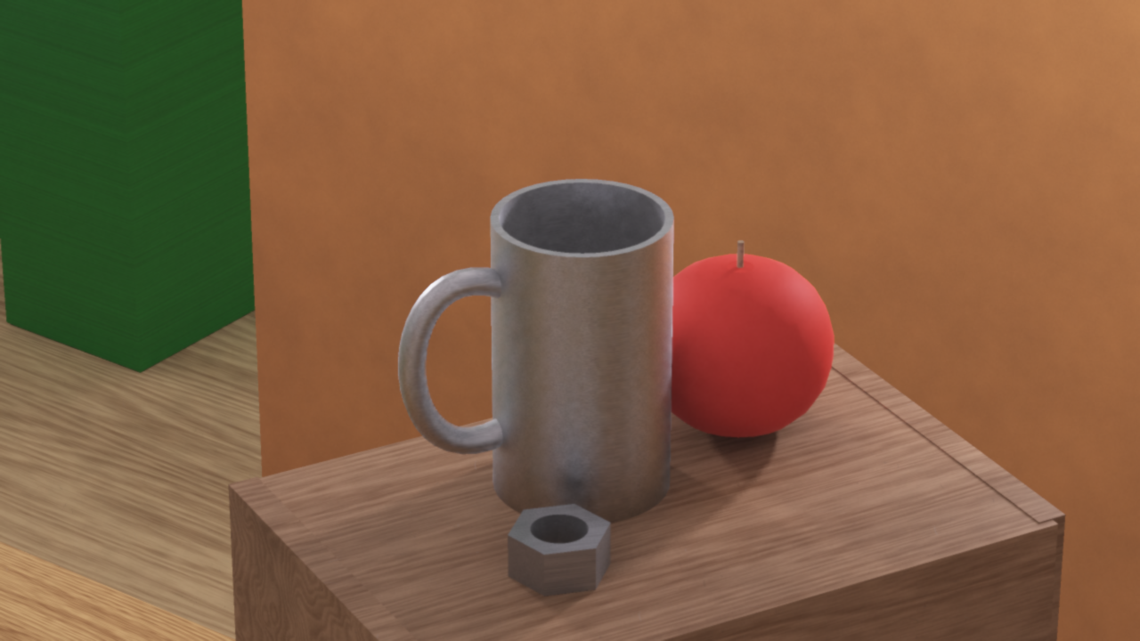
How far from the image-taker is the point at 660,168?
2.19 meters

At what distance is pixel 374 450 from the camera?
1.40 meters

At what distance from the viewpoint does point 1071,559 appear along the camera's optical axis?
2117mm

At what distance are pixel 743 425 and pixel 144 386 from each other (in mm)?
2456

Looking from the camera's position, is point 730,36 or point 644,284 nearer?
point 644,284

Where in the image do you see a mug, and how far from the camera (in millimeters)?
(565, 349), 1322 millimeters

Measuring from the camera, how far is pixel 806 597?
130.8 cm

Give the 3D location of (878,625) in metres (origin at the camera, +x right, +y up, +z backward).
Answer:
(0.109, -0.108, -1.331)

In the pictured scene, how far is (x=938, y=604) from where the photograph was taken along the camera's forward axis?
1.34m

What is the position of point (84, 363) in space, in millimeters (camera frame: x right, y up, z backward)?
(-495, -44, -3839)

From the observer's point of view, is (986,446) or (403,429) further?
(403,429)

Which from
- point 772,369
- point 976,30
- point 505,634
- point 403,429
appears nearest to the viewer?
point 505,634

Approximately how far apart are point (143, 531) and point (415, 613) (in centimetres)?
226.5

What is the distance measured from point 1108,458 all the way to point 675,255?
295mm

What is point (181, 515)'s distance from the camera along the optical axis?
11.686 ft

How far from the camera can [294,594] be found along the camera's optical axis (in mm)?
1344

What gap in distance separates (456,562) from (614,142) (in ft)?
2.96

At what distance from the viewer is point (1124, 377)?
6.719ft
